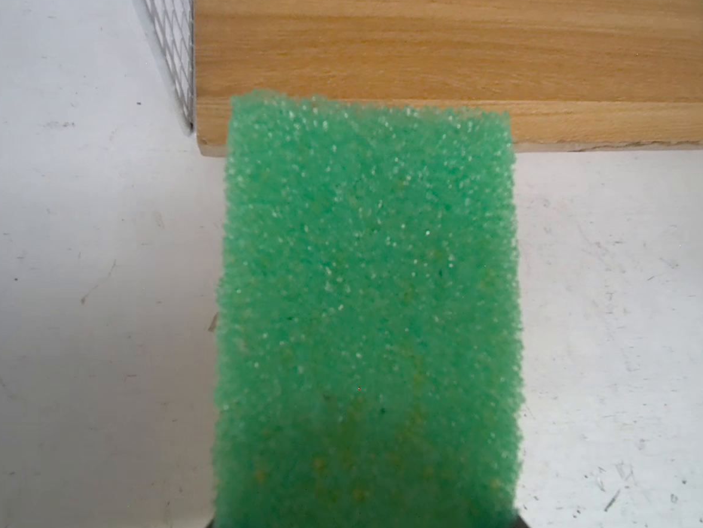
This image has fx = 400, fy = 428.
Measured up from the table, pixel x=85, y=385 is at 0.0 centimetres.
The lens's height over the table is 17.6 centimetres.
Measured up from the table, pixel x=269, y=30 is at 1.7 centimetres.
